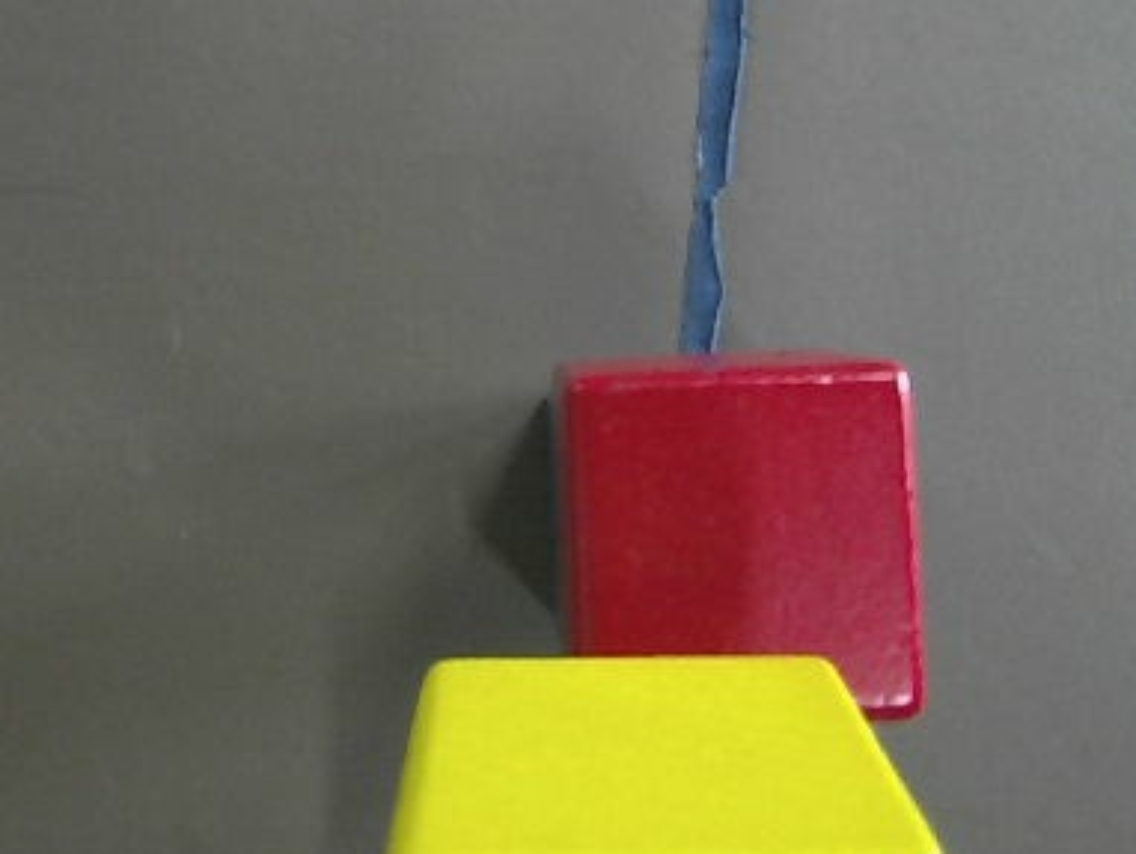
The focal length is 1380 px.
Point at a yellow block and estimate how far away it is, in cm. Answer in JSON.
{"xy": [670, 795], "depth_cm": 13.8}
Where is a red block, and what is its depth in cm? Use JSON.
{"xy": [741, 483], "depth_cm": 20.4}
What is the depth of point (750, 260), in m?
0.29
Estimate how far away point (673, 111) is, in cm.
29.5
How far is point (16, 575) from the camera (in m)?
0.28
